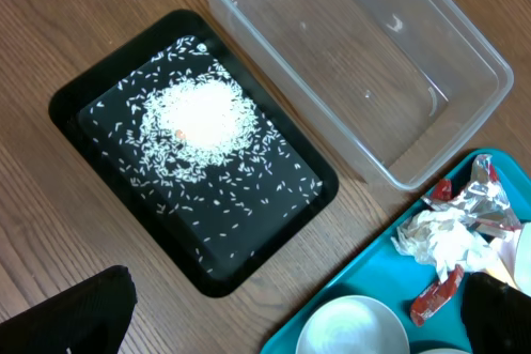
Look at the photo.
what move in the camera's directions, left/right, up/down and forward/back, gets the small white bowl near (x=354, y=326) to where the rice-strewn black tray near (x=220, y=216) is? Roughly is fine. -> 151mm to the left, 126mm up, 3mm back
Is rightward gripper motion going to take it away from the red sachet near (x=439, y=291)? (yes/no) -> No
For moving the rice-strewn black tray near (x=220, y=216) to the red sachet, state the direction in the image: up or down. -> Down
